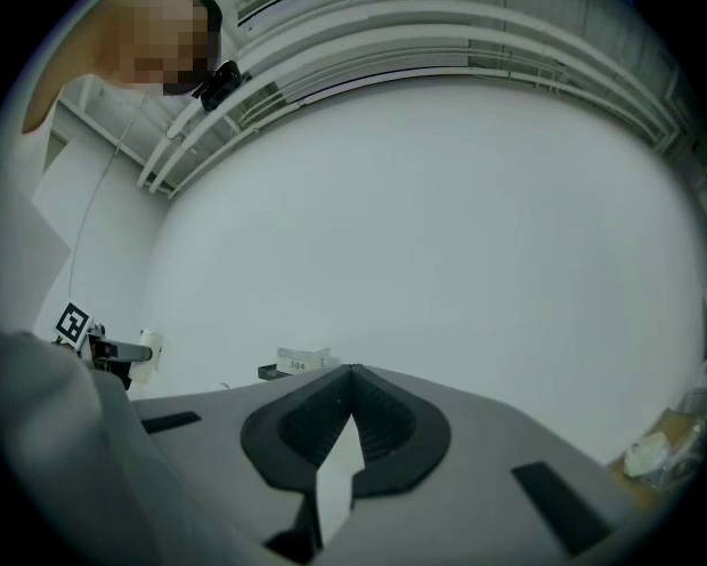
How far is the surface at 490,215 from me, looking through this camera? 34.0 cm
What distance separates the surface at 487,264 from the camera? 31.8 cm
Quick one: depth of the surface at 241,232? 59.9 cm
For this image, determine the depth of the surface at 448,300. 32.5 cm
